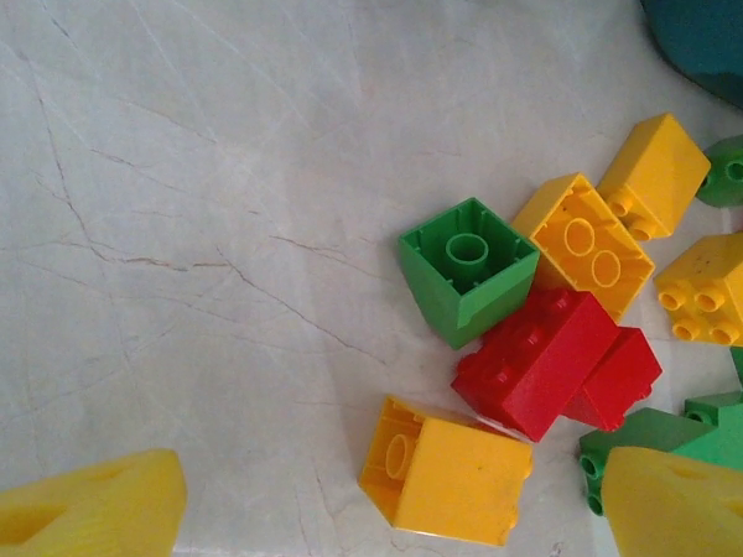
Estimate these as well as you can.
1. For an observer opposite the camera and looking at it, does the yellow lego located at (x=443, y=475) appear to the left of the yellow brick located at (x=590, y=253)?
no
2. To stop the yellow brick located at (x=590, y=253) from being pushed sideways into the yellow lego located at (x=443, y=475), which side of the yellow brick located at (x=590, y=253) should a stopper go on, left or right, as the camera sees it?
left
3. If you spun the picture half a turn, which of the yellow lego located at (x=443, y=475) or the yellow brick located at (x=590, y=253) would sit higher in the frame?
the yellow lego
